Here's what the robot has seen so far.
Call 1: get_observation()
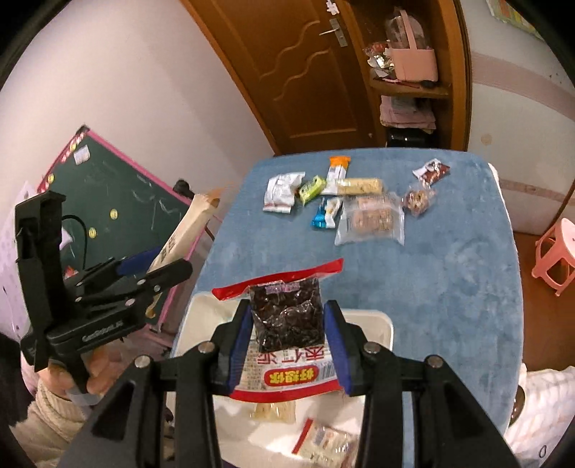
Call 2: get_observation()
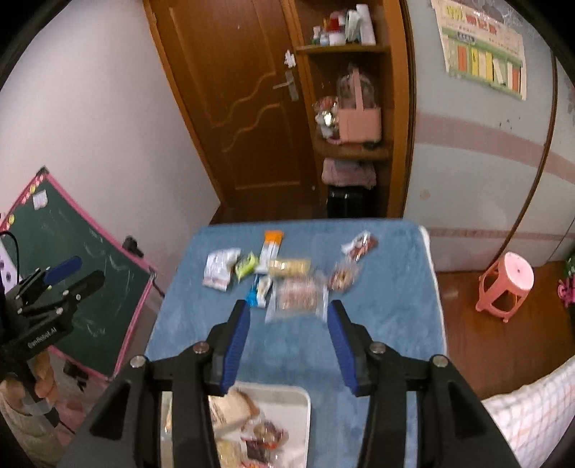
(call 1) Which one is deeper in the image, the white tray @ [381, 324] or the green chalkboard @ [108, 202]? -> the green chalkboard
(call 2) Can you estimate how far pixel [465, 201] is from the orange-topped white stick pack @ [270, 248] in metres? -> 0.863 metres
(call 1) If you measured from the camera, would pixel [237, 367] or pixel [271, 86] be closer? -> pixel [237, 367]
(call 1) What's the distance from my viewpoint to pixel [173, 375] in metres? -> 0.062 metres
